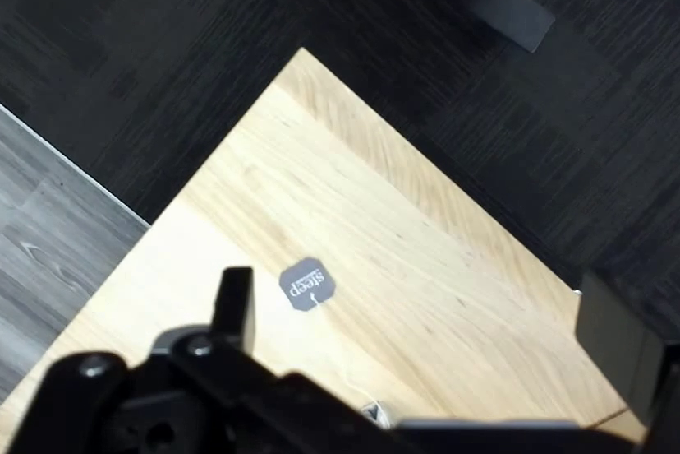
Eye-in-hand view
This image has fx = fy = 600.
For a two-finger grasp, how wide is the tag at (308,284)? Approx. 28 mm
